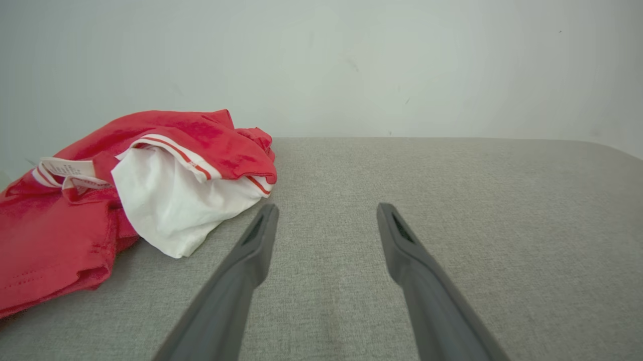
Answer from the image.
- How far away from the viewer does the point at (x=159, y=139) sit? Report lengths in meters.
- The point at (x=159, y=139) is at a depth of 0.180 m.
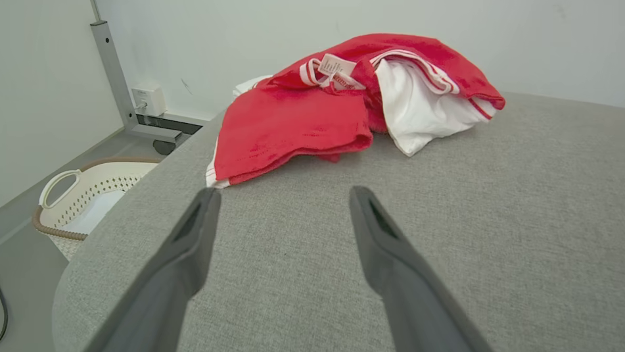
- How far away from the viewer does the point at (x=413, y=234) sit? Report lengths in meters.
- The point at (x=413, y=234) is at a depth of 0.241 m.
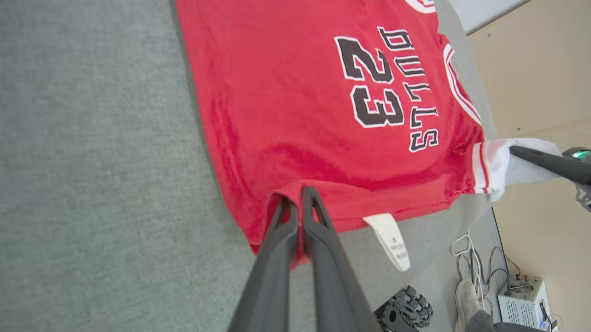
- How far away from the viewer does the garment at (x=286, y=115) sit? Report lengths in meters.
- The garment at (x=286, y=115) is at a depth of 0.154 m.
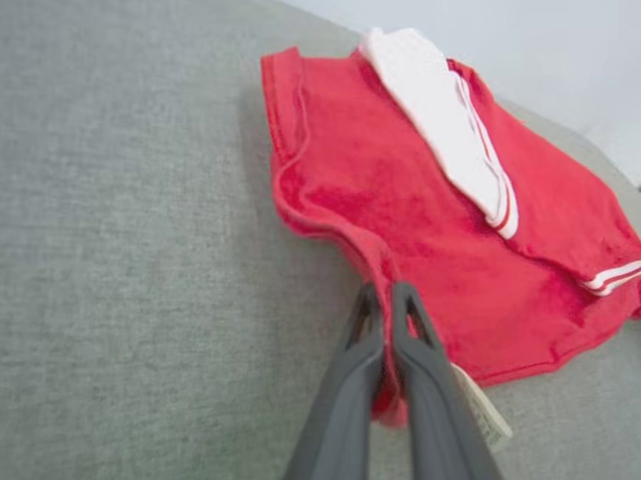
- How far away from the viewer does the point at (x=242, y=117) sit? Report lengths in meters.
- The point at (x=242, y=117) is at a depth of 0.179 m.
